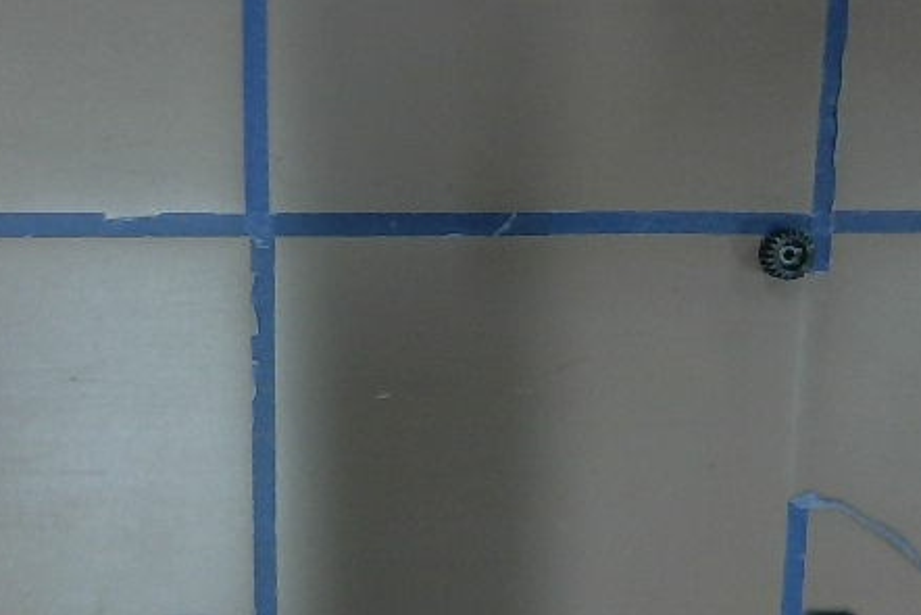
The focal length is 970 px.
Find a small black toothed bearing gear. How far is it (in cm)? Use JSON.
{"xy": [786, 251], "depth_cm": 41.7}
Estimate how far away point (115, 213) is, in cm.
39.9
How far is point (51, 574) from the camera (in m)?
0.419
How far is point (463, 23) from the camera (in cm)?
39.8
